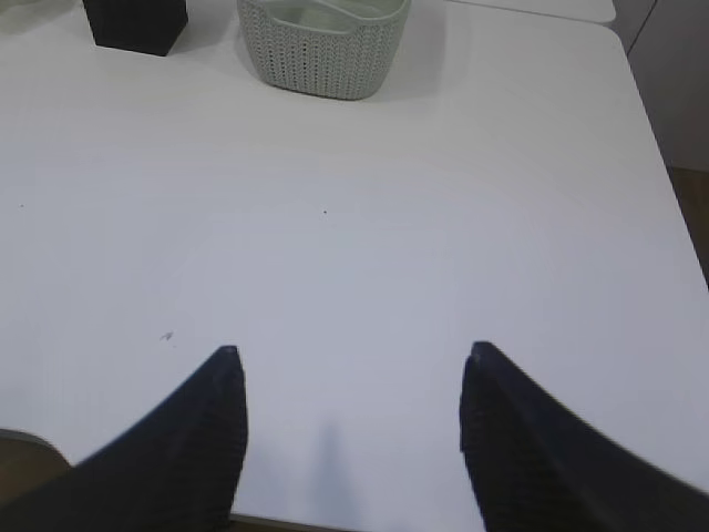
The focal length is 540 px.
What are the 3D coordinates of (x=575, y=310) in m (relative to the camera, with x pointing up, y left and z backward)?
(-0.048, -0.158, -0.395)

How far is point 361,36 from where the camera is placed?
0.454m

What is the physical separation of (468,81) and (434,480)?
0.397 meters

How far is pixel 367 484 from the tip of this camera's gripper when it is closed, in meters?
0.218

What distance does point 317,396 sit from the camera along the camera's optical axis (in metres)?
0.339

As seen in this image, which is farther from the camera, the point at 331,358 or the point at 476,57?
the point at 476,57

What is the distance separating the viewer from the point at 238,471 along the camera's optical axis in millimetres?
112

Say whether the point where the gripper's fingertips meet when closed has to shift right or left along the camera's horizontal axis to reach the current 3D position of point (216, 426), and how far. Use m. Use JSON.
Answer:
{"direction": "left", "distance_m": 0.023}

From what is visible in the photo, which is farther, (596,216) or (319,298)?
(596,216)

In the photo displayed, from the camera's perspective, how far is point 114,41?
536 millimetres

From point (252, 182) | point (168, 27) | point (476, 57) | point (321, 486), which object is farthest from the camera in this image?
point (476, 57)

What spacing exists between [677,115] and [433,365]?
1.366 m

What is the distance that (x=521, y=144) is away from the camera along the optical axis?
507 mm

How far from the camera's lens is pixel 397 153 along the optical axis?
1.587 feet

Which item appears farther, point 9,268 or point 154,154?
point 154,154

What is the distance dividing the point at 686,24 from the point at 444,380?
4.105 ft

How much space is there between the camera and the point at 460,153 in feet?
1.612

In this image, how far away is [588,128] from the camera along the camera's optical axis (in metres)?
0.530

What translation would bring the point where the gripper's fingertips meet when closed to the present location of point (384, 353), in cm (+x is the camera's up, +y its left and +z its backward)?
(-4.6, -2.0, -24.0)

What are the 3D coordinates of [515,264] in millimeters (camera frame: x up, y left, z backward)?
(-15, -122, -417)

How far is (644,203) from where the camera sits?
0.471m

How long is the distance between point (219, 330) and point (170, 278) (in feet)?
0.184

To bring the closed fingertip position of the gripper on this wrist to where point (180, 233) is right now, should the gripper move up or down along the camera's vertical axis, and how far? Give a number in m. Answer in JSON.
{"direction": "up", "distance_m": 0.034}

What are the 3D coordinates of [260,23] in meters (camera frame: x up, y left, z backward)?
(0.187, 0.081, -0.463)

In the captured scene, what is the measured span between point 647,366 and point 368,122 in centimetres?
30.2

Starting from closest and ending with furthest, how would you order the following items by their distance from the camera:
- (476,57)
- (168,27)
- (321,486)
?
1. (321,486)
2. (168,27)
3. (476,57)

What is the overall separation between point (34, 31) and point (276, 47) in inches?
10.21
